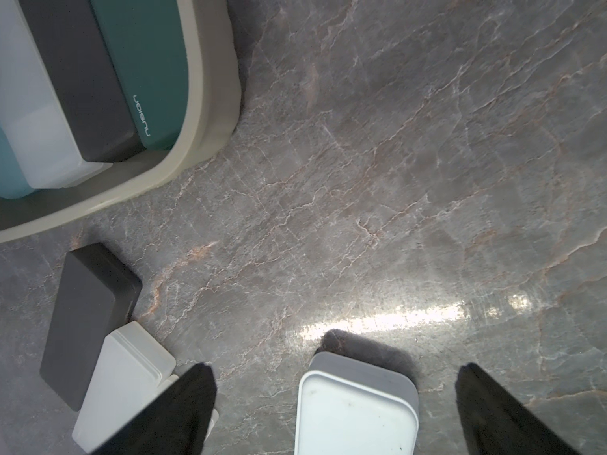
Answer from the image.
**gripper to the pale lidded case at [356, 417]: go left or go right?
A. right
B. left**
A

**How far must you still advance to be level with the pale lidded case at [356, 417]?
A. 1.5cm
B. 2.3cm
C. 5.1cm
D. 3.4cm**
C

